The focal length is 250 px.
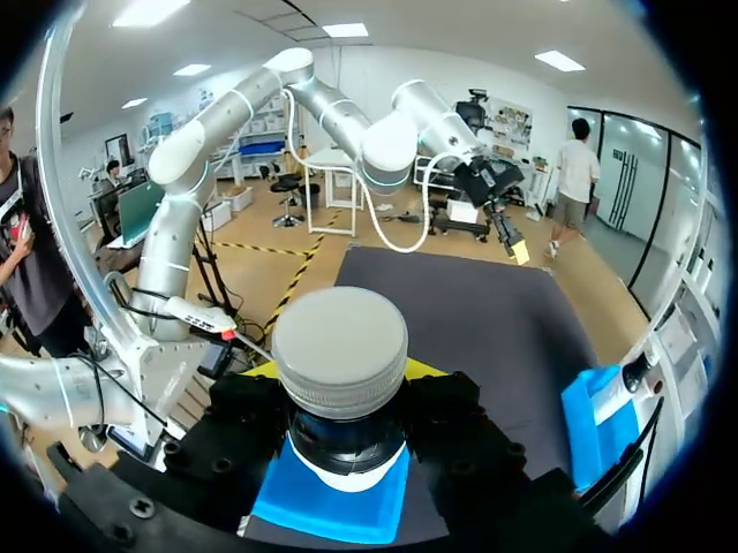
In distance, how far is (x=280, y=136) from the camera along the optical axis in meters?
3.565

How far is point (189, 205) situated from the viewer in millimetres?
422

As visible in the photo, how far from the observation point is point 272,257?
6.505 ft

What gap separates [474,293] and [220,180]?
4.814m

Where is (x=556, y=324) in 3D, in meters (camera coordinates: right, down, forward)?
(0.508, 0.139, 0.448)

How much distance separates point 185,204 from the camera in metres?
0.415

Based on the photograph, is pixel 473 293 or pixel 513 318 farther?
pixel 473 293

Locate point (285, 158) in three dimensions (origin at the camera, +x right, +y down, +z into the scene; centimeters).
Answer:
(-111.8, -178.7, 352.2)

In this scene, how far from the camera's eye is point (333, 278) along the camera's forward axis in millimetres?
1770

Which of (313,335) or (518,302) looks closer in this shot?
(313,335)

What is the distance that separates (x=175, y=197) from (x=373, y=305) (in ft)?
1.749

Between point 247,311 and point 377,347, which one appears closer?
point 377,347

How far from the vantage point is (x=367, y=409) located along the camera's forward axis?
0.071 meters

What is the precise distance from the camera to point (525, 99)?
2635 mm

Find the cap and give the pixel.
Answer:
(340, 351)

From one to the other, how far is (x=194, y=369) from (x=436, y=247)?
218.2cm

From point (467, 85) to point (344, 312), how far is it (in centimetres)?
448.7

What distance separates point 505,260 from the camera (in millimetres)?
2060
